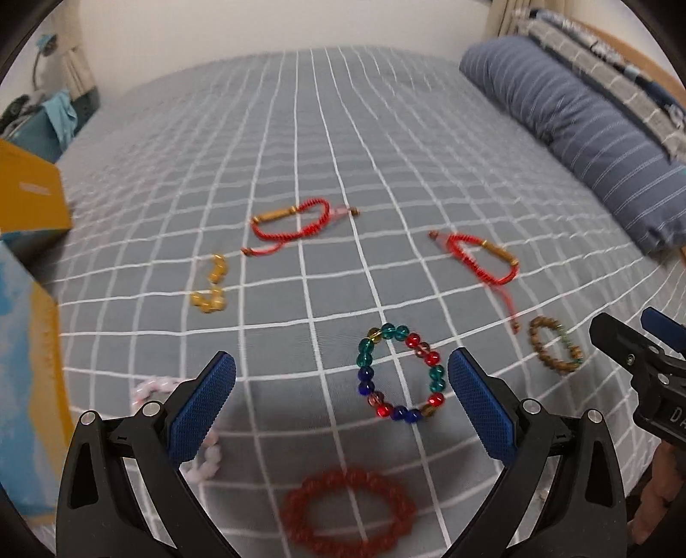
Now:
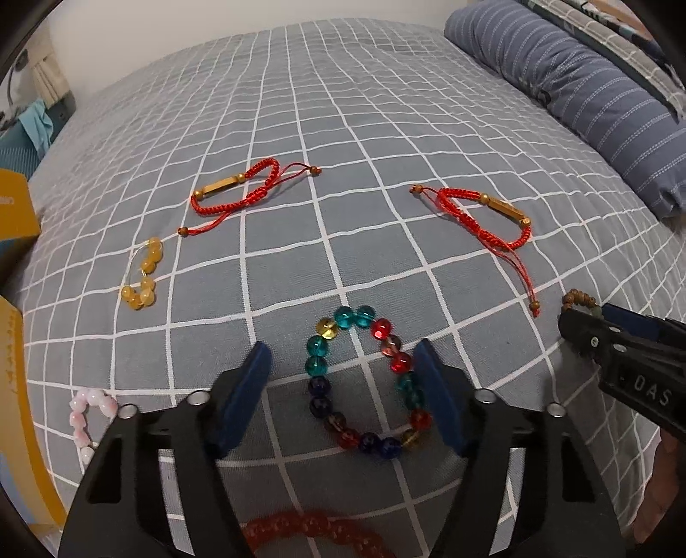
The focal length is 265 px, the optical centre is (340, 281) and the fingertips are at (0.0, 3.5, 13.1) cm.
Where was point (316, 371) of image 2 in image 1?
[365, 363]
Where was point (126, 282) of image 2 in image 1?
[192, 288]
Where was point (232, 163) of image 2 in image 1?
[281, 194]
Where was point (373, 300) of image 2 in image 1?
[402, 316]
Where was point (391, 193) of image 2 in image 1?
[413, 236]
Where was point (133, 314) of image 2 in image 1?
[202, 316]
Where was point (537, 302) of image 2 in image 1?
[518, 323]
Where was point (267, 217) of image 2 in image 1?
[320, 248]
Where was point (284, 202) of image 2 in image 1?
[331, 236]
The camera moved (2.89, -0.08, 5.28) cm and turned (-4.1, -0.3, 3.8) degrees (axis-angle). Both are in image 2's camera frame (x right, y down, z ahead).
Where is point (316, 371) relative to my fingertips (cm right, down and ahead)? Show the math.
Match in image 1: (365, 363)
Lens distortion: small
Corrected for the turn = (365, 363) rotated by (4.1, 0.3, -3.8) degrees = (371, 341)
Shift in x = 371 - 316 = 55 px
Pixels from centre = 371 - 340 = 31 px
Depth = (focal length * move right - pixels from centre * move ahead) / shift = (265 * 2.89 - 31 * 5.28) / 55 = (765.85 - 163.68) / 55 = 602.17 / 55 = 10.9 cm
Right of the camera: about -1.1 cm
Down from the camera: about 3.9 cm
Offset = (right, down, depth) - fingertips = (-1.1, 3.9, 10.9) - (0.0, 3.5, 13.1) = (-1.1, 0.4, -2.2) cm
If I closed now, would that point be between the fingertips? yes
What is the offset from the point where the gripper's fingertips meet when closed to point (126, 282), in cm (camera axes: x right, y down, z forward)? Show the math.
Match in image 1: (192, 288)
Lens distortion: too large to triangulate
Estimated depth: about 13.8 cm
Right of the camera: about -14.8 cm
Down from the camera: about 0.0 cm
Offset = (right, down, depth) - fingertips = (-14.8, 0.0, 13.8) - (0.0, 3.5, 13.1) = (-14.8, -3.5, 0.7) cm
If I closed now, would that point be between the fingertips? no
